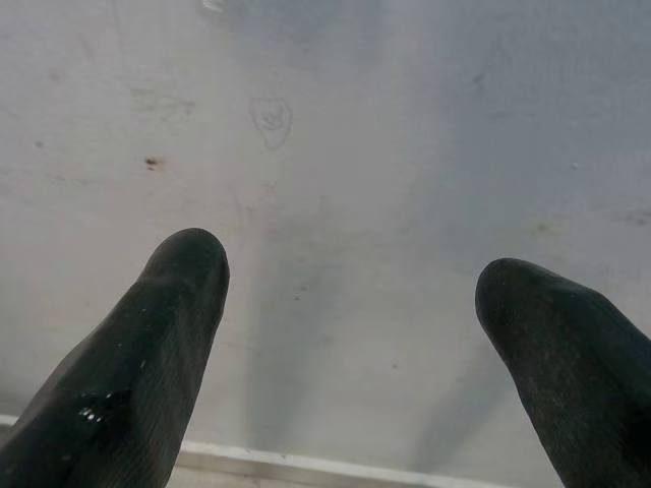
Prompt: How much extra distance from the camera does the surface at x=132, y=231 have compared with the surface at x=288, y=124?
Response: 8.7 cm

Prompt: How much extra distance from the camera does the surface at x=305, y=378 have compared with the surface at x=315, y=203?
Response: 18.7 cm

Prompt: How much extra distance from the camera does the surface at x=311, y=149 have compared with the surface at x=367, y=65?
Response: 4.6 cm

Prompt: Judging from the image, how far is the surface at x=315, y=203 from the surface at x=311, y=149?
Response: 5.2 cm

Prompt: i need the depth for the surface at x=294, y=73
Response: 28.8 cm

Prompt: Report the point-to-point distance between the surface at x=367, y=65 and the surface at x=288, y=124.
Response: 7.3 cm

